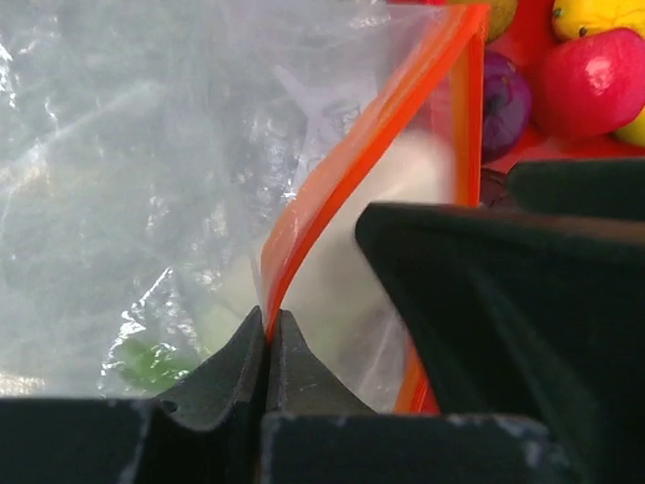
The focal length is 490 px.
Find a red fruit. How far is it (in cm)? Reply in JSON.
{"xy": [593, 80], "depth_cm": 31.8}
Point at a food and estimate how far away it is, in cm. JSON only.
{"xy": [588, 8], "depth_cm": 35.2}
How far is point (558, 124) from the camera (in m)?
0.345
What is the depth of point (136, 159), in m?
0.300
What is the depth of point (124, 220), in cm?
29.9
